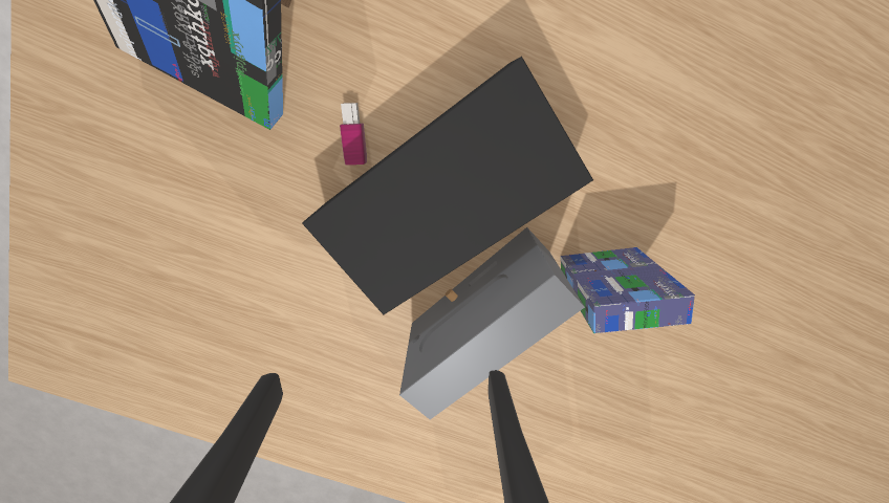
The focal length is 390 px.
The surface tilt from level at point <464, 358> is 0°.
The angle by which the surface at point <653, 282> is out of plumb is 0°.
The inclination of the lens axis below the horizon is 68°.
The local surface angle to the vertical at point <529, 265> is 0°.
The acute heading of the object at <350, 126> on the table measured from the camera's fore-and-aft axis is 4°.
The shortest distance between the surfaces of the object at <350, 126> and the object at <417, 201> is 0.2 inches.
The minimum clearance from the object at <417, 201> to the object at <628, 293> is 2.6 inches.
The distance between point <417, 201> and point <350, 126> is 3.3 inches.
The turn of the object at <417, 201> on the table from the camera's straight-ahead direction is 52°.
